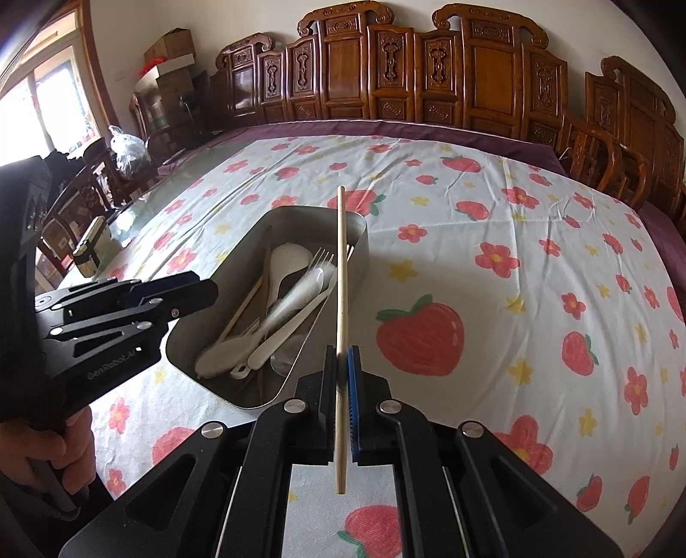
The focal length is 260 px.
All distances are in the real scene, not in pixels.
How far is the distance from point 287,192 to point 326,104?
1032 millimetres

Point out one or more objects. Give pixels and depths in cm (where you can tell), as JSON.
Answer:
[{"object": "table", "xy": [129, 215], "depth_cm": 54.3}, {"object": "light wooden chopstick", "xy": [341, 275]}]

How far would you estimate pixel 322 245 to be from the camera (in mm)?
298

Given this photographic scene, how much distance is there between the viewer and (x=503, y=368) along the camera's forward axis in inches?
7.28

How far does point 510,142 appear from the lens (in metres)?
0.752

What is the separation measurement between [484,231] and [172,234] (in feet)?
1.634

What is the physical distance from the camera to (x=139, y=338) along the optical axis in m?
0.086

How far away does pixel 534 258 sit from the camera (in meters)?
0.255

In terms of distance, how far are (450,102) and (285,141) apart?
30.10 inches

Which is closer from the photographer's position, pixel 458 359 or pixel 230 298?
pixel 458 359

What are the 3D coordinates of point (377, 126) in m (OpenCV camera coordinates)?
(0.145, -0.669, 0.929)

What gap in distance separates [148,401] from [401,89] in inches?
51.42

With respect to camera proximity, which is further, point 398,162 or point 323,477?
point 398,162

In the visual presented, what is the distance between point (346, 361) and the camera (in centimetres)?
11.7

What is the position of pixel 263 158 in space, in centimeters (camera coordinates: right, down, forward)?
(-18.8, -31.5, 55.8)

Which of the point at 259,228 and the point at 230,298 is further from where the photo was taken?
the point at 259,228

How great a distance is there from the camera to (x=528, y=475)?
42mm

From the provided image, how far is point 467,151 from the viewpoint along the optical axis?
1.499 ft
